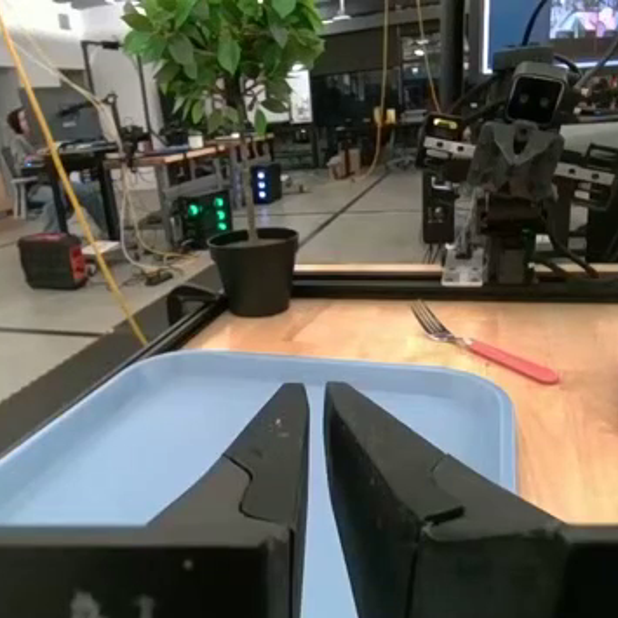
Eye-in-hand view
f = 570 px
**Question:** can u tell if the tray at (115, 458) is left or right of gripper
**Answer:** left

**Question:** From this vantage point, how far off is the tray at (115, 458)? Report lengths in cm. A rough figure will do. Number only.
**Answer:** 45

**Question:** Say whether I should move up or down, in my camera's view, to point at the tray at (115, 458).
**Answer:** down

